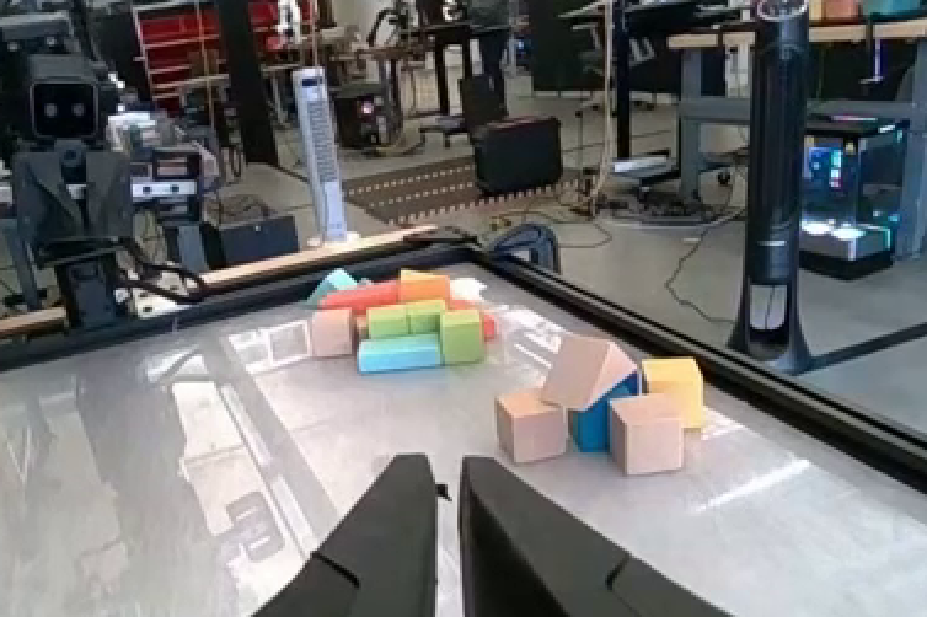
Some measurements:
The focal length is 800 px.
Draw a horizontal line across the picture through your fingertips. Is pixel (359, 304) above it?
Yes.
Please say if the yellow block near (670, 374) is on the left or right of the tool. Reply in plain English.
The yellow block near (670, 374)? right.
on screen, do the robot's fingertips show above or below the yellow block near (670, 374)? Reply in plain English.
In the photo, the robot's fingertips are below the yellow block near (670, 374).
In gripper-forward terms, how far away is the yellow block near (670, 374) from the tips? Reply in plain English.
Roughly 12.5 inches ahead of the tips.
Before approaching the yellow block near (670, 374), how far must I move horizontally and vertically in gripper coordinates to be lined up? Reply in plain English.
Move the gripper 6.5 inches right and 4.3 inches down.
